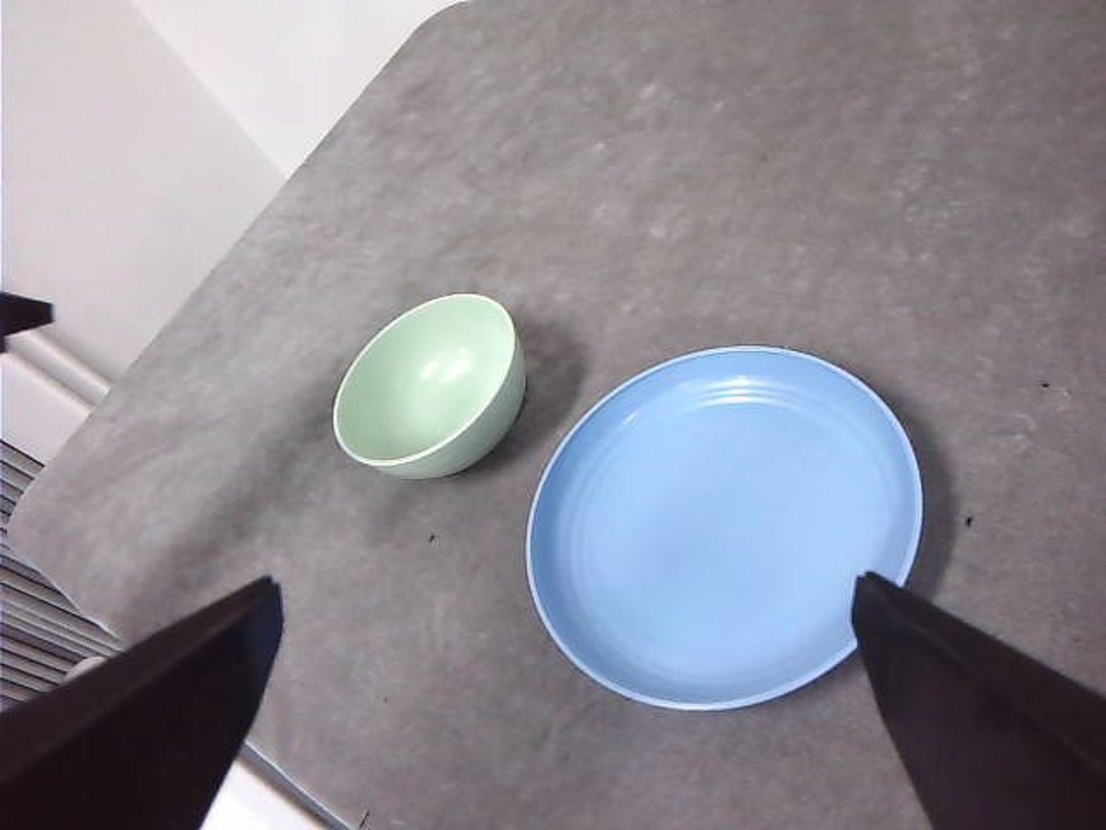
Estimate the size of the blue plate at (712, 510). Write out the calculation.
Physical size ~ 19.5 cm
Edges: (529, 528), (920, 528)
Size in the image = 920 - 529 = 391 px
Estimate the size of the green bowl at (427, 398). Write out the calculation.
Physical size ~ 13.1 cm
Edges: (363, 462), (509, 316)
Size in the image = sqrt((509 - 363)**2 + (462 - 316)**2) = 206 px
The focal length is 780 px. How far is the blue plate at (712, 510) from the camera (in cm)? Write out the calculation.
Distance from the camera = focal length * physical size / size in the image = 780 * 19.5 / 391 = 38.9 cm
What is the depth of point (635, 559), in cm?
40.9
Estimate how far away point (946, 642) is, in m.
0.097
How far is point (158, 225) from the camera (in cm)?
125.6
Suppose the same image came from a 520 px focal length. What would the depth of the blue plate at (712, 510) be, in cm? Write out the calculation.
Distance from the camera = focal length * physical size / size in the image = 520 * 19.5 / 391 = 25.9 cm
